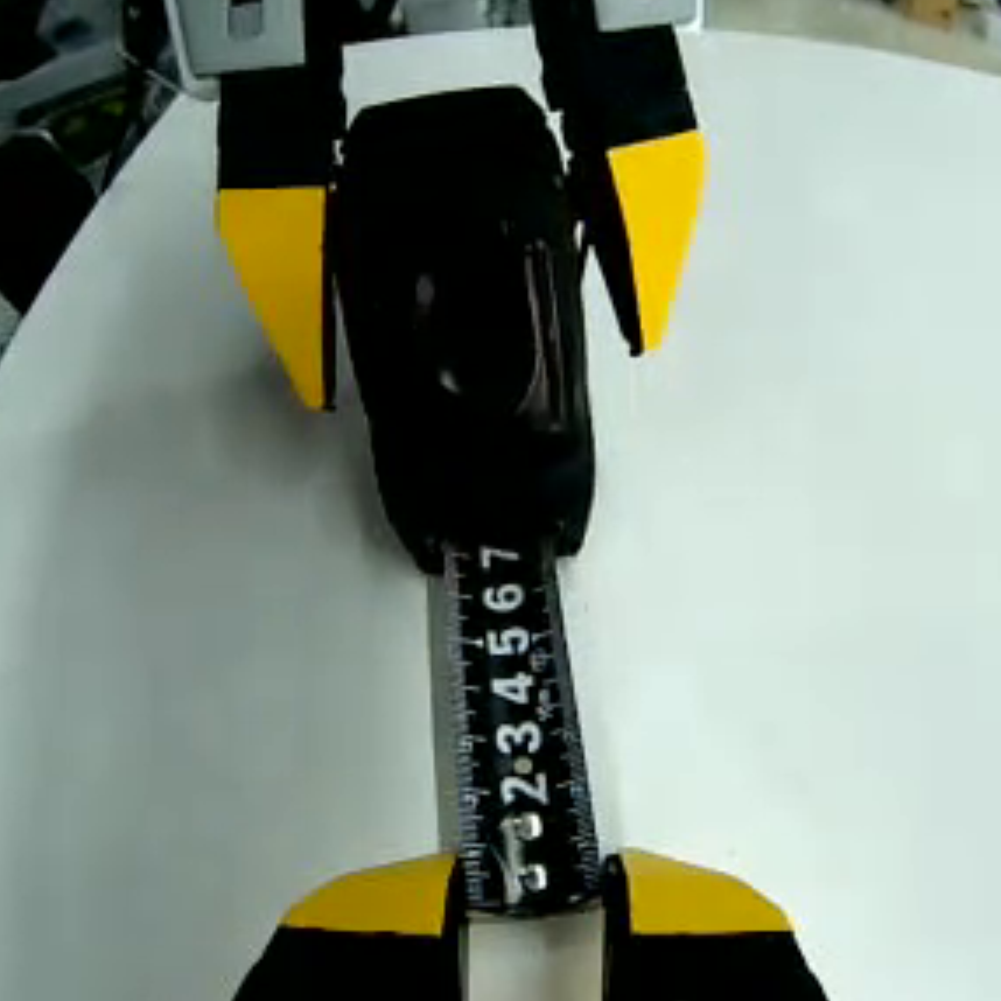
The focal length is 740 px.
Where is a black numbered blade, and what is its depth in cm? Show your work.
Pixel: (523, 789)
Edges: (458, 737), (576, 720)
Apparent span = sqrt((576 - 458)^2 + (737 - 720)^2) = 119 px
Physical span: about 2.2 cm
Distance = focal length * physical span / apparent span = 740 * 2.2 / 119 = 13.7 cm
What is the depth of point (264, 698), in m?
0.15
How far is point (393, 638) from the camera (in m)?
0.16
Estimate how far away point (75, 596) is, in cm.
16.2
